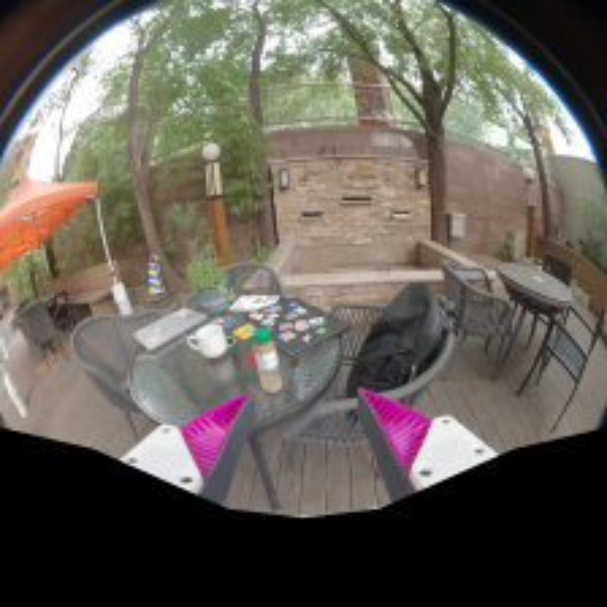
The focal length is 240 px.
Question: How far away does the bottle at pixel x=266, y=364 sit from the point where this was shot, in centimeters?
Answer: 55.1 cm

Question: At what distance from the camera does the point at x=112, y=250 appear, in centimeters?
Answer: 389.5 cm

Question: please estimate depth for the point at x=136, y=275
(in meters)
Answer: 4.218 m

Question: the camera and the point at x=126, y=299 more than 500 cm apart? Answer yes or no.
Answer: no

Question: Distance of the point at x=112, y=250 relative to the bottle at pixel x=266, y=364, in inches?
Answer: 217.7 in

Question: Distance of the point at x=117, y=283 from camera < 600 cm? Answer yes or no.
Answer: yes

